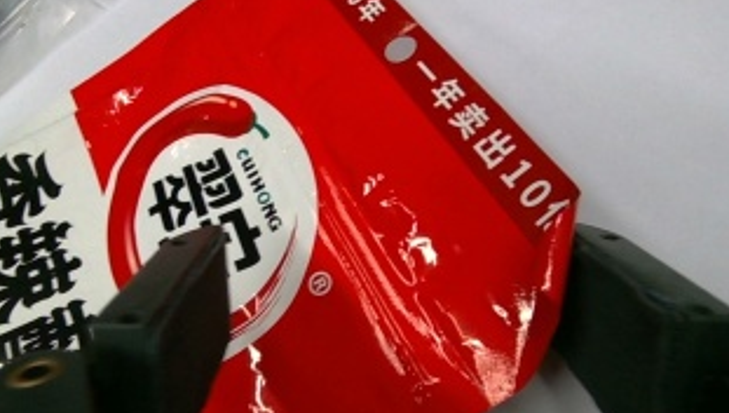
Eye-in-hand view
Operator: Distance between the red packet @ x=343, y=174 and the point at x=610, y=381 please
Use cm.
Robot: The distance of the red packet @ x=343, y=174 from the point at x=610, y=381 is about 7.0 cm.
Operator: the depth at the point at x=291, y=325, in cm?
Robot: The point at x=291, y=325 is at a depth of 10.8 cm.
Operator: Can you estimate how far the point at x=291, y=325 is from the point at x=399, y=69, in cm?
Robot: The point at x=291, y=325 lies at a distance from the point at x=399, y=69 of about 6.6 cm.
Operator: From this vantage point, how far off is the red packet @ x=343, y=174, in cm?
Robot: The red packet @ x=343, y=174 sits 12.0 cm from the camera.
